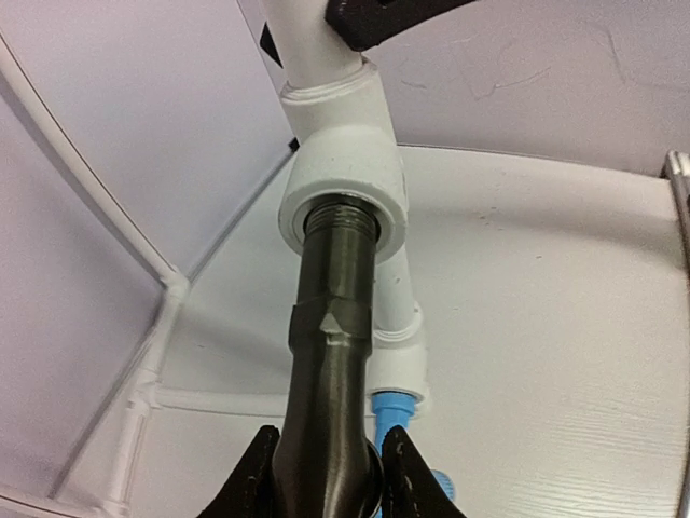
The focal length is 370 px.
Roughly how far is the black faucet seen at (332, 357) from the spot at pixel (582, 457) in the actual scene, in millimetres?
~338 mm
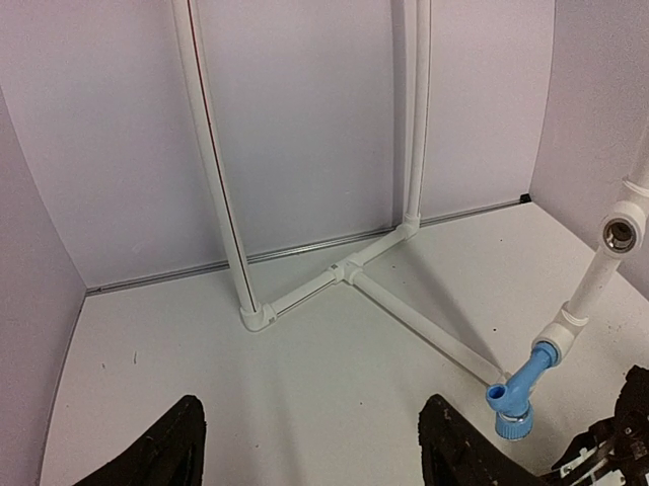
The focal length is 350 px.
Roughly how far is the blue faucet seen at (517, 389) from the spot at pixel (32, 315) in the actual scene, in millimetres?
~700 mm
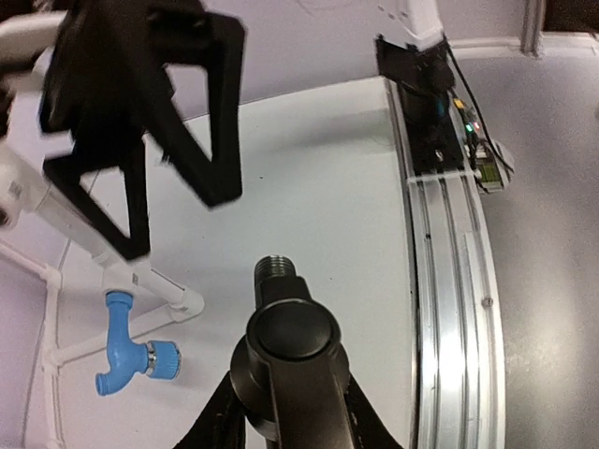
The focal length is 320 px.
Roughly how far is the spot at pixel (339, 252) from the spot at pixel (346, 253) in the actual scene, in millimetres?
~10 mm
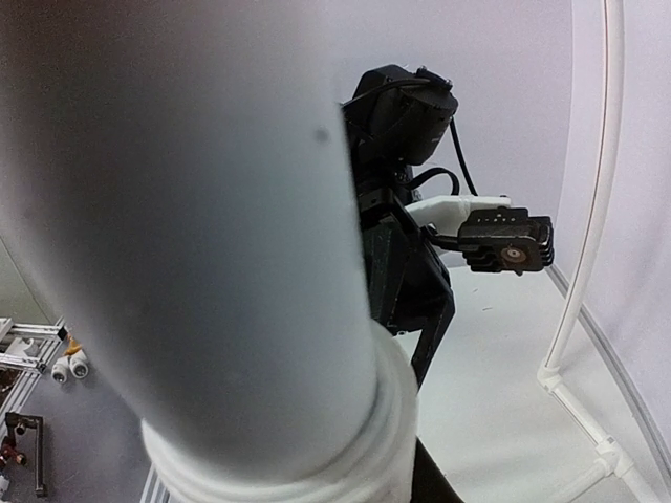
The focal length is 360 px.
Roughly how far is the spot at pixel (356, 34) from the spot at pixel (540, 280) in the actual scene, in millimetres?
~648 mm
